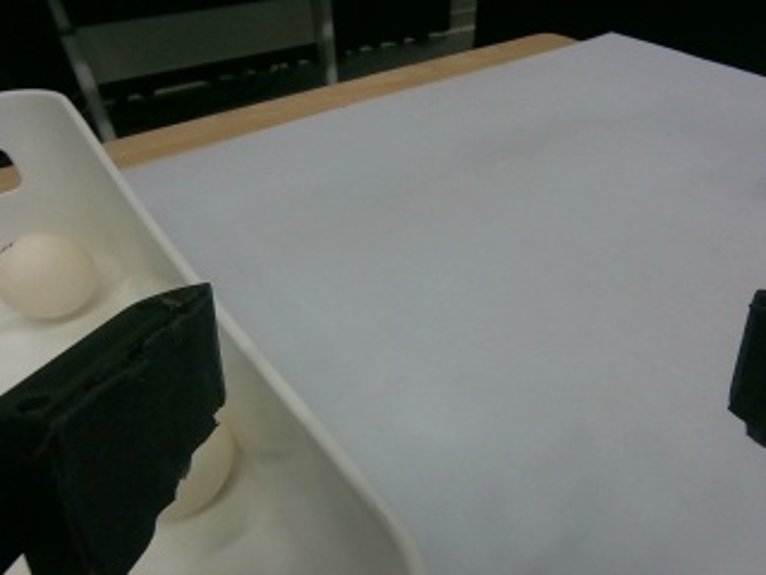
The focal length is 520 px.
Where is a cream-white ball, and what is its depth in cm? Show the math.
Pixel: (46, 269)
Edges: (45, 233), (45, 317)
Size in pixels = 317 - 233 = 84 px
Physical size ≈ 3.9 cm
Depth = focal length * physical size / size in pixels = 520 * 3.9 / 84 = 24.1 cm
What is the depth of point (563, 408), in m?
0.222
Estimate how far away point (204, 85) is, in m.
1.998
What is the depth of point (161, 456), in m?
0.071
